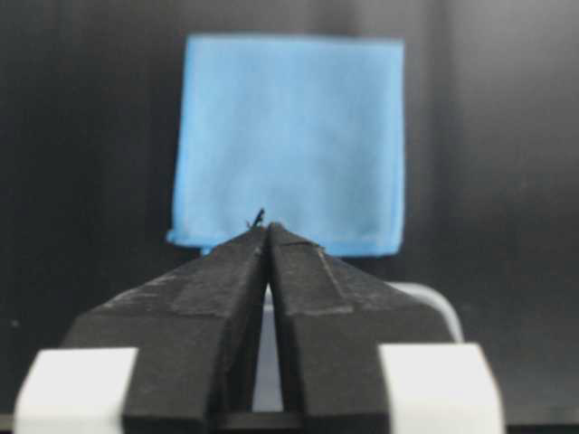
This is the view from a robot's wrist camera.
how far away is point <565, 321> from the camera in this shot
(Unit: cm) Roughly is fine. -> 36 cm.
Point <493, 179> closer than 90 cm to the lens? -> Yep.
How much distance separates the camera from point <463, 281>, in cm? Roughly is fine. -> 37 cm.
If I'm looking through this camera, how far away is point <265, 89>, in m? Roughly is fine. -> 0.40 m.
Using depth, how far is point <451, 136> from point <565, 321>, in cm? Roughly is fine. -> 14 cm.
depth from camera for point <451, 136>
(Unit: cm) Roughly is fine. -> 39 cm.
